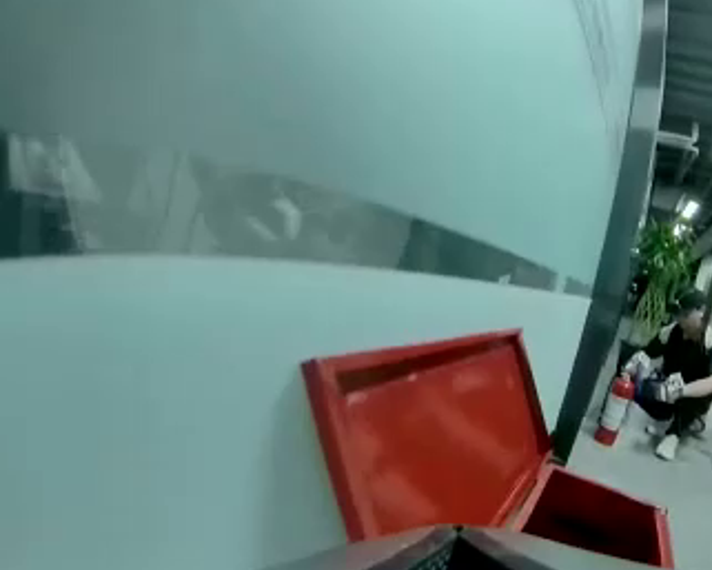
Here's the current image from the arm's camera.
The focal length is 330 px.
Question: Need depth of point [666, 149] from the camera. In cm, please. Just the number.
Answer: 362.5

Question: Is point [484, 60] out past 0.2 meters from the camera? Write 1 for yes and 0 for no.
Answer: 1

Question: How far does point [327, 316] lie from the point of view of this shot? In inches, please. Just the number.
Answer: 8.4

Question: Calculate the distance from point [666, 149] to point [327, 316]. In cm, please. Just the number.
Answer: 605.3

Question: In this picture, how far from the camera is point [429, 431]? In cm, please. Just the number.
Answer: 25.7

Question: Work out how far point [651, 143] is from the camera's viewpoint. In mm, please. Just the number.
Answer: 985

